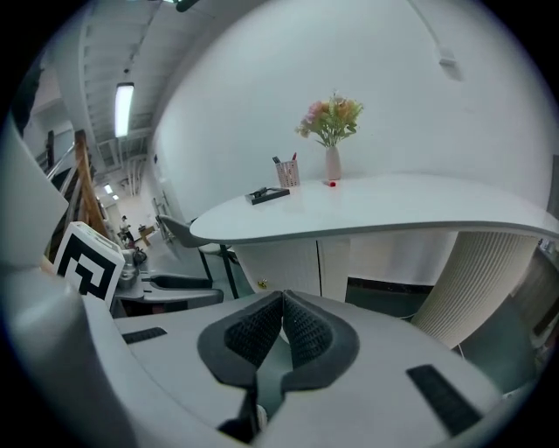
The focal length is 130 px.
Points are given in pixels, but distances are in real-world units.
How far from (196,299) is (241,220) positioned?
167mm

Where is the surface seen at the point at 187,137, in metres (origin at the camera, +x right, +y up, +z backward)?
(-1.076, 0.993, -1.171)

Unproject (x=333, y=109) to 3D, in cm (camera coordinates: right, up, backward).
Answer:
(18.0, 39.4, -35.4)

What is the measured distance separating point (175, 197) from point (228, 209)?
244.2 centimetres

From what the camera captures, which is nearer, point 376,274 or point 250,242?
point 250,242

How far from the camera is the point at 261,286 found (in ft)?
1.048

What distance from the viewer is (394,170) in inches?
19.48

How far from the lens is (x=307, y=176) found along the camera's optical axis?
2.421 ft

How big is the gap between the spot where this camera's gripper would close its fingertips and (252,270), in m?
0.216

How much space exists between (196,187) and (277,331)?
71.08 inches

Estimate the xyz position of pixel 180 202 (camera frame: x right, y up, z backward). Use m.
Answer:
(-1.733, 0.373, -1.942)

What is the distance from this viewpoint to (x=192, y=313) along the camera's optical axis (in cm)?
6.1

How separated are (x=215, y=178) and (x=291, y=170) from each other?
0.980m

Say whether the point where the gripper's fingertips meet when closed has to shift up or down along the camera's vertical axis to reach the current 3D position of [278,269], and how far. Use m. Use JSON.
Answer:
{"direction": "down", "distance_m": 0.051}

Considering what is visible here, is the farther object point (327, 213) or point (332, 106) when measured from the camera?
point (332, 106)

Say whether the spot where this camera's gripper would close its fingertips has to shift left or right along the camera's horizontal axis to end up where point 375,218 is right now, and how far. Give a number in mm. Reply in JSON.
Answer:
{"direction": "right", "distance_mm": 132}

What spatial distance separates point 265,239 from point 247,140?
3.018ft

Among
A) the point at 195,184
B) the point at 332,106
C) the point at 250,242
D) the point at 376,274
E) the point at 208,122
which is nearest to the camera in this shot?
the point at 250,242

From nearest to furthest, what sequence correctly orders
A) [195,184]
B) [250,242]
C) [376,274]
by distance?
[250,242] < [376,274] < [195,184]

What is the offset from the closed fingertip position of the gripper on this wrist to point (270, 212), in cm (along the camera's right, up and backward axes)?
(-1.5, 7.8, -16.5)

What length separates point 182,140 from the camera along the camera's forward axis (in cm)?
123.7

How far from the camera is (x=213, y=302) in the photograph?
0.155 m

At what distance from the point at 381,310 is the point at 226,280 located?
1351mm

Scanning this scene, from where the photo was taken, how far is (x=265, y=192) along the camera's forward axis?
0.413m

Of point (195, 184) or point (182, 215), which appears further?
point (182, 215)

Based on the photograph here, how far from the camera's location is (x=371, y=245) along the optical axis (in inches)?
27.27

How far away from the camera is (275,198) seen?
383 millimetres
